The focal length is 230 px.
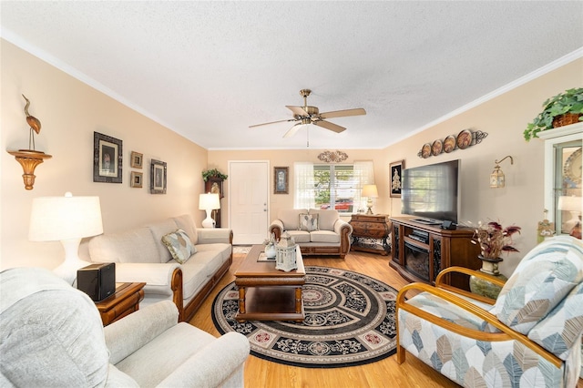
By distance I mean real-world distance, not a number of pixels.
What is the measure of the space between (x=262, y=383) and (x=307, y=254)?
282cm

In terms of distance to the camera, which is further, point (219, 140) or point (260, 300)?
point (219, 140)

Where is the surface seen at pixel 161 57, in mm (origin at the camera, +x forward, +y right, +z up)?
(1877, -1062, 1114)

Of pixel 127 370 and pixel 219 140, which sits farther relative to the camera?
pixel 219 140

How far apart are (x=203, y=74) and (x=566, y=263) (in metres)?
2.80

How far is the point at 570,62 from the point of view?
75.3 inches

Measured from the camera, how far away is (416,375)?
1650 mm

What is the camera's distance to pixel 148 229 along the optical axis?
9.04ft

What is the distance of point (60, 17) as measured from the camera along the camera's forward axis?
1.47m

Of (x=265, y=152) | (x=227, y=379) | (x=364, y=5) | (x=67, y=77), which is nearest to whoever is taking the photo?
(x=227, y=379)

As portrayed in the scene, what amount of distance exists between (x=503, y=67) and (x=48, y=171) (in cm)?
403

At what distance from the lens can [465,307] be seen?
4.32 feet

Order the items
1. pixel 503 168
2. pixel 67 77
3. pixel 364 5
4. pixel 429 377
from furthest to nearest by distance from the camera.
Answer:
pixel 503 168 → pixel 67 77 → pixel 429 377 → pixel 364 5

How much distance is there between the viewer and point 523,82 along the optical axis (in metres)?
2.28

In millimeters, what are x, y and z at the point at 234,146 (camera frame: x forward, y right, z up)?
(5395, -1338, 1124)

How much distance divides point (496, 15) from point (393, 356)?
251 cm

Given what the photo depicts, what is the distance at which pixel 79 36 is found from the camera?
1.64 meters

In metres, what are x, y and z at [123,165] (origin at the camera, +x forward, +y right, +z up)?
(2.75, -2.01, 0.34)

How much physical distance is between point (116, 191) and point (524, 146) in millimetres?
4390

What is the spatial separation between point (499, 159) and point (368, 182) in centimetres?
295

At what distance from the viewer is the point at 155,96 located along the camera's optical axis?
2.63 meters

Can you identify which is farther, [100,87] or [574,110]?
[100,87]

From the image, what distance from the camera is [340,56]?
1.87m
